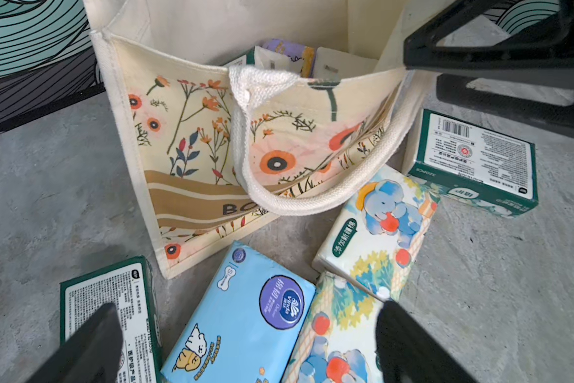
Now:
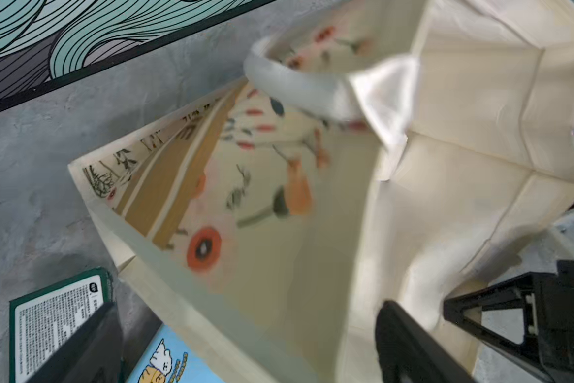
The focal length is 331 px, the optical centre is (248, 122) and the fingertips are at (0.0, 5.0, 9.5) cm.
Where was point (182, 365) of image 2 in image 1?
[216, 348]
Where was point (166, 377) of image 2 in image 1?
[202, 359]
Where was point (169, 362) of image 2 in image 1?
[204, 345]
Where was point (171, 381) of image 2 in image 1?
[206, 362]
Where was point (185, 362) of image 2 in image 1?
[219, 344]
